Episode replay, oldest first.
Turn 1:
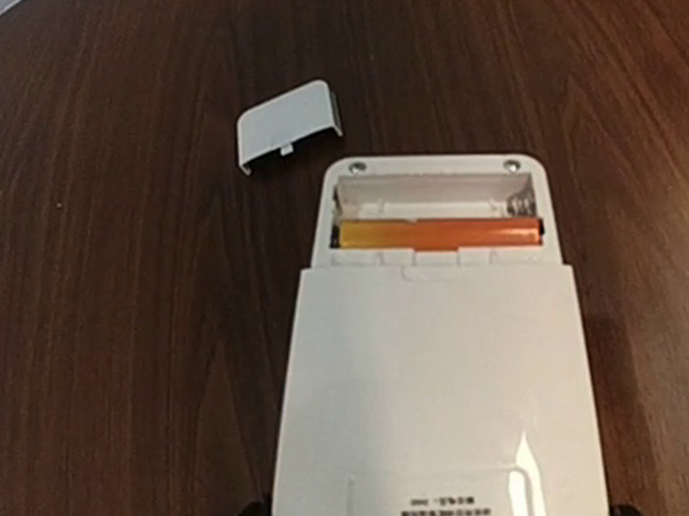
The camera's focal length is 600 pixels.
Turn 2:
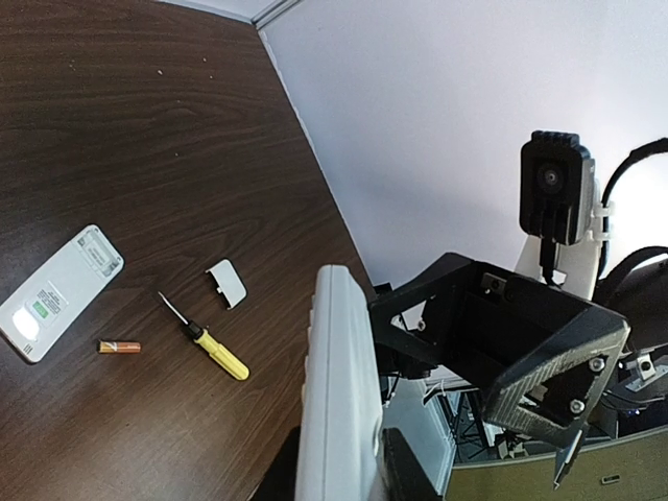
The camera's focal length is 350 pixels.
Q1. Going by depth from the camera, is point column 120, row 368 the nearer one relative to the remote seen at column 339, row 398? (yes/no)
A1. no

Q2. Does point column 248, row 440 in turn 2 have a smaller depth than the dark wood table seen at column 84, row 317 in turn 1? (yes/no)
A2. no

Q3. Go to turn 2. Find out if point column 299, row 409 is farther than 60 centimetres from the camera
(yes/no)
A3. no

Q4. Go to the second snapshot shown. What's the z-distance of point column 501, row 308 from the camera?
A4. approx. 18.2 centimetres

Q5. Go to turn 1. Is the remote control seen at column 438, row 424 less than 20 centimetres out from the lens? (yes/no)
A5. yes

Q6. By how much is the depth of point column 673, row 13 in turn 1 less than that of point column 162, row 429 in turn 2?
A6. 4.8 centimetres

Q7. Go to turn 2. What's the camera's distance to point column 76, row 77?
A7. approx. 28.7 centimetres

